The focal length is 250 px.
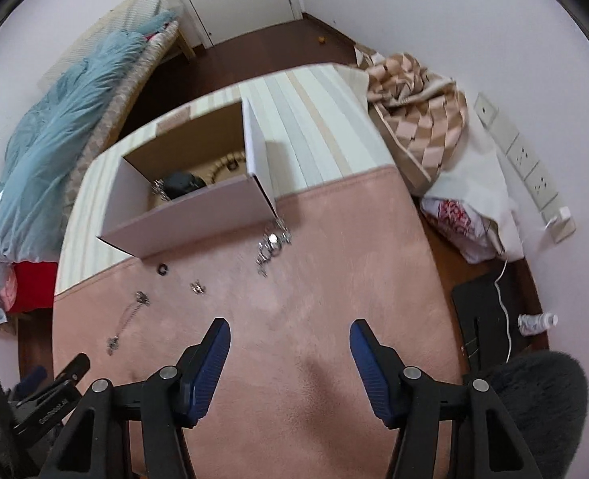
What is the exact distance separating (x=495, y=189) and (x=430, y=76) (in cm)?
44.8

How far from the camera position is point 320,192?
24.7 cm

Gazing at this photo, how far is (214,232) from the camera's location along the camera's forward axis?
0.24m

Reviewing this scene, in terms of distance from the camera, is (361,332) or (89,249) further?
(89,249)

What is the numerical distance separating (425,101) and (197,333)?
758 mm

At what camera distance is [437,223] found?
0.57 meters

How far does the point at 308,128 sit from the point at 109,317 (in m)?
0.35

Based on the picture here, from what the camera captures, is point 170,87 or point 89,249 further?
point 170,87

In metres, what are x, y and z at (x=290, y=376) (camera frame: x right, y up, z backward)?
(-0.003, -0.111, -0.181)

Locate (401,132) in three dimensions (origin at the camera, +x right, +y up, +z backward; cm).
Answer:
(28.8, 29.3, -58.4)

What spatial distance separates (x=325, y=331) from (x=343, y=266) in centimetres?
5.7

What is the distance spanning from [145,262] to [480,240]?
67.3cm

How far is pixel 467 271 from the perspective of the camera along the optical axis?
57.2 centimetres

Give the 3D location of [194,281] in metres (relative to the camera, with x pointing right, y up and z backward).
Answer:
(-0.101, -0.041, -0.234)

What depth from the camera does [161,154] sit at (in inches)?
10.56

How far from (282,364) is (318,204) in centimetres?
15.2

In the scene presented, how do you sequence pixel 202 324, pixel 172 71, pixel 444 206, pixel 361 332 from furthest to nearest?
pixel 172 71, pixel 444 206, pixel 202 324, pixel 361 332

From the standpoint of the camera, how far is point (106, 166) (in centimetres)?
38.2

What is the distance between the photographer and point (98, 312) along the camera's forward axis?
0.25 m

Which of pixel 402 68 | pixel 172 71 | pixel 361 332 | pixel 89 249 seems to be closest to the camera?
pixel 361 332

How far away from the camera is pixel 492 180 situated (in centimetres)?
47.2

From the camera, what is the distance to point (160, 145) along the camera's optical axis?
0.26 metres

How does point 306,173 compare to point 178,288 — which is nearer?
point 178,288
